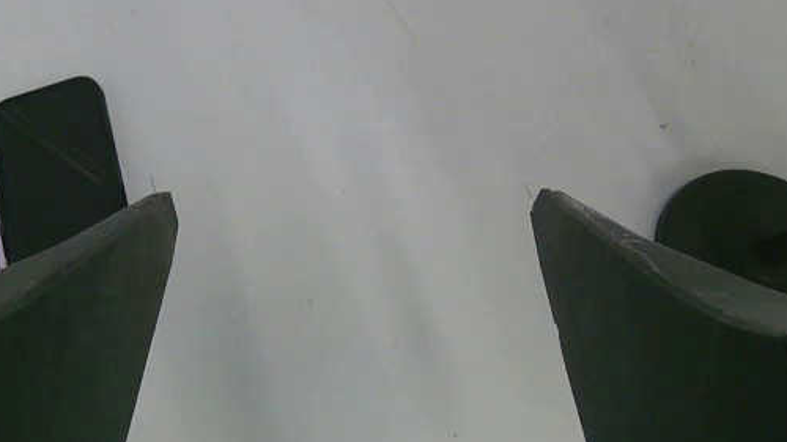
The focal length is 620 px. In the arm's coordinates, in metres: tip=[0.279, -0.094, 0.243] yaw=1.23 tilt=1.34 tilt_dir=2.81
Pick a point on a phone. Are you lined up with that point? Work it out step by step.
Phone: pixel (59, 175)
Where the gripper would land if lowered vertically: (375, 345)
Offset right in the image ~ -0.204 m
Offset up in the image ~ 0.105 m
Image right, in the arm's axes = (cos(yaw), sin(yaw)) = (cos(1.23), sin(1.23)) = (0.334, 0.942)
Image up, in the arm's axes = (-sin(yaw), cos(yaw)) = (-0.942, 0.334)
Move = offset right * image right + offset up * image up = -0.204 * (0.334, 0.942) + 0.105 * (-0.942, 0.334) = (-0.167, -0.157) m
Goal = tip + move = (0.279, -0.094) + (-0.167, -0.157) = (0.112, -0.251) m
Distance to move = sqrt((-0.167)**2 + (-0.157)**2) = 0.229 m
Lined up (within 0.02 m)? 0.229 >= 0.02, so no
